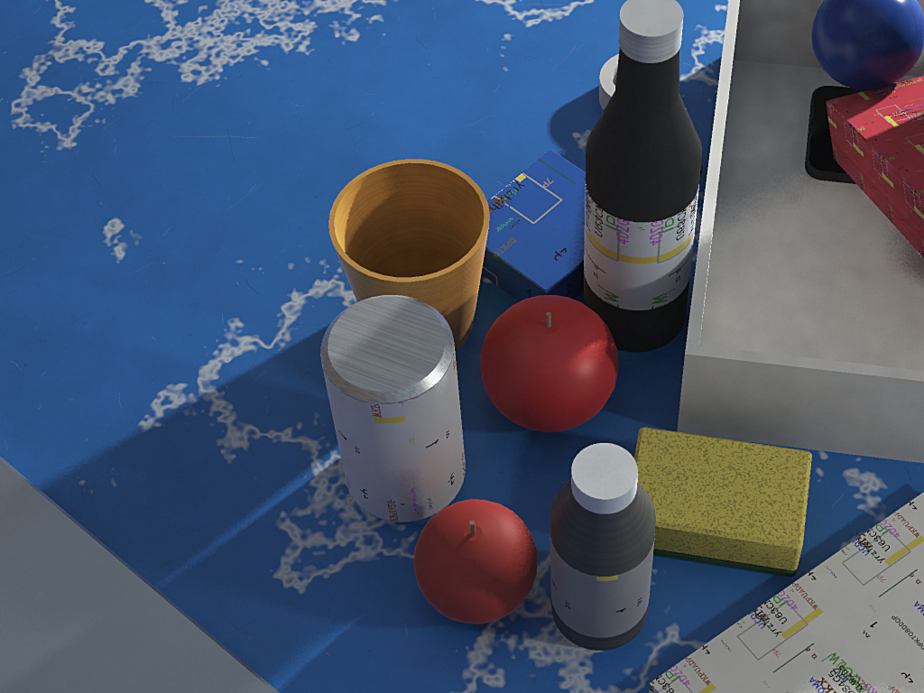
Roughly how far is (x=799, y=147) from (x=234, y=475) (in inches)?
16.05

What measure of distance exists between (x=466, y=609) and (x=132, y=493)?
21.1 centimetres

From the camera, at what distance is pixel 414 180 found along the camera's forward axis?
92.2 centimetres

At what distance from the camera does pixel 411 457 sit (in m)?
0.830

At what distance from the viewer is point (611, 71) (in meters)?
1.051

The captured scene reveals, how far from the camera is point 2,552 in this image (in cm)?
87.2

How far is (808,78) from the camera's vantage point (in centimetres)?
106.1

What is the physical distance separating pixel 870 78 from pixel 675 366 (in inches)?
8.23

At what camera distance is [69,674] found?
32.61 inches

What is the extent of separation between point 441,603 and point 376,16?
1.536ft

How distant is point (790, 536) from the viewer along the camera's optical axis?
83.0cm

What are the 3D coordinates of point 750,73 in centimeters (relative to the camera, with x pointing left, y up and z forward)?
(-18.7, 17.7, 106.6)

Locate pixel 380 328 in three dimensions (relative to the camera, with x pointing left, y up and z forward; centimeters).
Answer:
(4.0, 0.9, 80.9)

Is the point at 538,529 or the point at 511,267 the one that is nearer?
the point at 538,529

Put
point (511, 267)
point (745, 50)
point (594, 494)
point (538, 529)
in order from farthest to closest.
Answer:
point (745, 50) > point (511, 267) > point (538, 529) > point (594, 494)

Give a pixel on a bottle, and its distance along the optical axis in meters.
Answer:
[602,549], 0.756 meters

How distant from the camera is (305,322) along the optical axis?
968 millimetres

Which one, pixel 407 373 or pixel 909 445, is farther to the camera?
pixel 909 445

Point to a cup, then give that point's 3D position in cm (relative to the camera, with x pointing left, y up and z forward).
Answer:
(414, 236), at (2.8, 6.4, 95.2)
